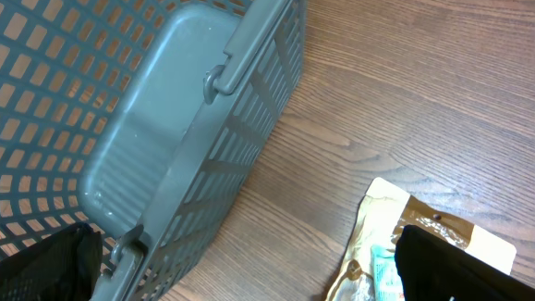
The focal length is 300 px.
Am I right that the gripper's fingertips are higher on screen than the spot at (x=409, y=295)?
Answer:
yes
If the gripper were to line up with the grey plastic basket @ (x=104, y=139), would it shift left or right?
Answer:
left
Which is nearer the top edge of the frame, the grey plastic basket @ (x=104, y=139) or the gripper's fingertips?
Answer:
the grey plastic basket @ (x=104, y=139)
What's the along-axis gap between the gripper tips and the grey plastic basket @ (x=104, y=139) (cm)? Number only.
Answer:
34.3
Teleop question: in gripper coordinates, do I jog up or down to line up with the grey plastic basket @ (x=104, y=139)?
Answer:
down
